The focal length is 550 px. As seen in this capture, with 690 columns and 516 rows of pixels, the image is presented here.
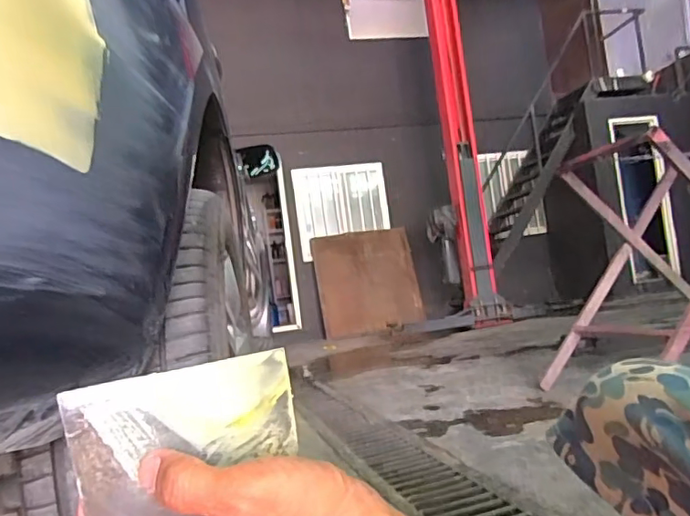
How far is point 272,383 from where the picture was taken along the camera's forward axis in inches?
12.27

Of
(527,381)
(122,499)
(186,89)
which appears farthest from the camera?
(527,381)

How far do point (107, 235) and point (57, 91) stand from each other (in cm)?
11.8

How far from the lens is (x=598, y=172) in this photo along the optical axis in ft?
7.567

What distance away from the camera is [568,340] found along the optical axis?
244.3cm

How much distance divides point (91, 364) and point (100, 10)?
29.9 centimetres

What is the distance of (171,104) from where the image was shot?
58.6cm

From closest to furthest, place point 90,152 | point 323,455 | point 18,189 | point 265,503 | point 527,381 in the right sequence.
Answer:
point 265,503 < point 18,189 < point 90,152 < point 323,455 < point 527,381

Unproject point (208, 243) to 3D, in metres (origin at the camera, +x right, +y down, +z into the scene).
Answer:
(-0.197, -0.019, 0.784)

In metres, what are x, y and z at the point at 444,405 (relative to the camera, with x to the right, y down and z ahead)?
(0.426, 0.637, 2.337)

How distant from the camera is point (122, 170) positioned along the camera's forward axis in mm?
473

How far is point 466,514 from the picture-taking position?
1259 mm

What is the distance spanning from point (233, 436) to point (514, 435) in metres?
1.723

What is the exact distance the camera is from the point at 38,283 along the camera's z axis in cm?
36.7

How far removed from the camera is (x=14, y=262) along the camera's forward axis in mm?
342

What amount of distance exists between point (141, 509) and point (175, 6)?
57.0cm

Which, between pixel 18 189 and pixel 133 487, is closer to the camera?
pixel 133 487

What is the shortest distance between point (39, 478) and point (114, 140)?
16.52 inches

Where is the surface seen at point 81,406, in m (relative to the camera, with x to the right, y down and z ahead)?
(-0.140, 0.079, 0.286)

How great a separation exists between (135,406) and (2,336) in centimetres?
12.5

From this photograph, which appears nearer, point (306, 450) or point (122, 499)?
point (122, 499)

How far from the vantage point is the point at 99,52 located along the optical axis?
432 mm

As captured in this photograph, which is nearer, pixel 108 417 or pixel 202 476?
pixel 202 476
